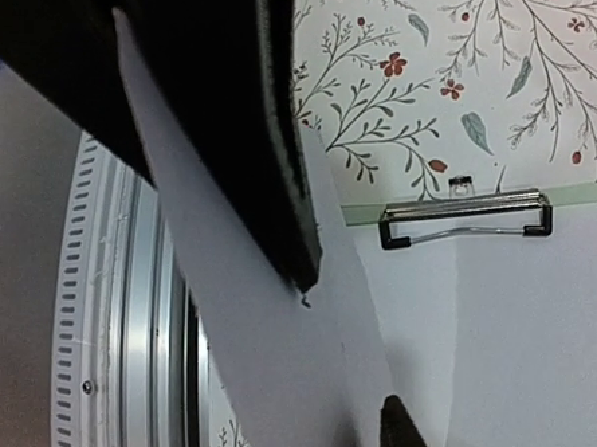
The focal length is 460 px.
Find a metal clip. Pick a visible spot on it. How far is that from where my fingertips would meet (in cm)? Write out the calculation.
Where the fingertips would meet: pixel (348, 415), depth ≈ 9.3 cm
Metal clip: pixel (530, 200), depth ≈ 24.5 cm
Forward = object depth - fingertip depth = 24.5 - 9.3 = 15.2 cm
Right of the fingertips ≈ 10.5 cm
Down from the fingertips ≈ -4.1 cm
Total distance = √(forward² + right² + down²) = √(15.2² + 10.5² + (-4.1)²) = 18.9 cm
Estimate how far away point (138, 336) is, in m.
0.29
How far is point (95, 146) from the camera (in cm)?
37.1
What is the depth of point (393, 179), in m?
0.28
